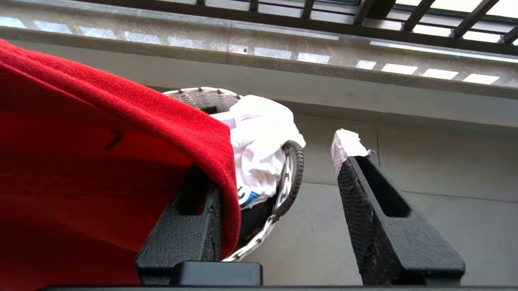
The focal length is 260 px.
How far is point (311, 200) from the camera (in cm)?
80.5
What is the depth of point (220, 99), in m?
0.547
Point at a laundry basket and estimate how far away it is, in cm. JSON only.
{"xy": [213, 100], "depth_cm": 55.7}
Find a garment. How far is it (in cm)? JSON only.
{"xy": [257, 118], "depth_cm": 48.7}
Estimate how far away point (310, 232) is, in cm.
77.1
